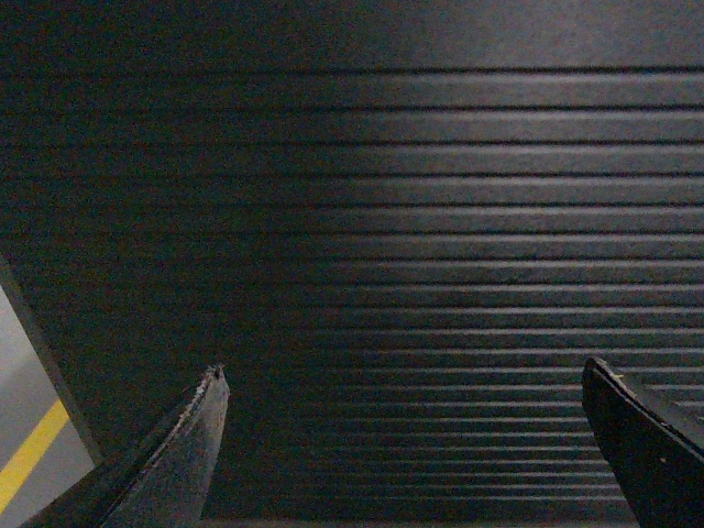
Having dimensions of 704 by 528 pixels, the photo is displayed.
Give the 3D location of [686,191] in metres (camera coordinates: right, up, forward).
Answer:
(0.227, 0.057, 0.308)

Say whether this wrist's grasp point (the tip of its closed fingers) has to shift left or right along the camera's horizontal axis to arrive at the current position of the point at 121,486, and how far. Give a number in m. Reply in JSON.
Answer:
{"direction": "left", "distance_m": 0.045}

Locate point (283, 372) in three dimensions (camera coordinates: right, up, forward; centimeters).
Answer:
(-6.7, -8.3, 37.1)

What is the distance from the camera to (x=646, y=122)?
288 mm

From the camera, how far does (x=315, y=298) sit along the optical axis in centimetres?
35.3

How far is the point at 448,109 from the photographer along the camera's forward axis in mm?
287

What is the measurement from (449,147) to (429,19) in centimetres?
7.9

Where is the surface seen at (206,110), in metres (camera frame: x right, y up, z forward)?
(-0.102, 0.106, 0.286)

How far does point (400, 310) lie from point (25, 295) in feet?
1.01

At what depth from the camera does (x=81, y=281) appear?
0.34 metres

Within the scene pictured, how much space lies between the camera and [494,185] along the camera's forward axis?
0.31 m

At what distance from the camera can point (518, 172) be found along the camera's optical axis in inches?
12.12

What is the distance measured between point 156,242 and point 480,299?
25.1 cm

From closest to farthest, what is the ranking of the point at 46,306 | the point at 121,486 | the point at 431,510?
the point at 121,486, the point at 46,306, the point at 431,510

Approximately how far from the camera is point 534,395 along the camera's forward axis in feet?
1.30

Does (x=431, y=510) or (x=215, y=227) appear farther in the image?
(x=431, y=510)

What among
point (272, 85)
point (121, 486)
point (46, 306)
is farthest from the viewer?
point (46, 306)

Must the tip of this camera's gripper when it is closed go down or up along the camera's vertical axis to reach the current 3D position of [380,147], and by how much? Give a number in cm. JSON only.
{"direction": "up", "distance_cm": 10.8}

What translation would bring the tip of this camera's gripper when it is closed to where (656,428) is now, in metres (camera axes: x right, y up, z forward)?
(0.042, -0.004, -0.025)

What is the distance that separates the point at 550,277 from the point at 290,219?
7.80 inches

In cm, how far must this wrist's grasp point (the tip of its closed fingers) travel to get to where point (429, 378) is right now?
29.8

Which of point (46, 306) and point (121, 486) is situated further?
point (46, 306)

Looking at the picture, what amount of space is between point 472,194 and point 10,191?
331 mm

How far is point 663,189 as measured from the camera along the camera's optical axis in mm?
306

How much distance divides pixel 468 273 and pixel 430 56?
155mm

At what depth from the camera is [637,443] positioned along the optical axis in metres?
0.08

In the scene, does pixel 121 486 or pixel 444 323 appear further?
pixel 444 323
